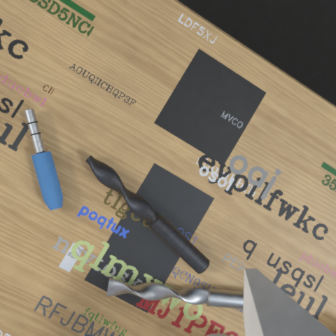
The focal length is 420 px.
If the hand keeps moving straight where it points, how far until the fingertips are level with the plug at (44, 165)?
5.5 in in the pointing direction.
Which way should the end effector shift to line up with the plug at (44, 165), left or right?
Confirmed: left.
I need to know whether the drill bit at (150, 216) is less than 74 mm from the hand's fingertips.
no
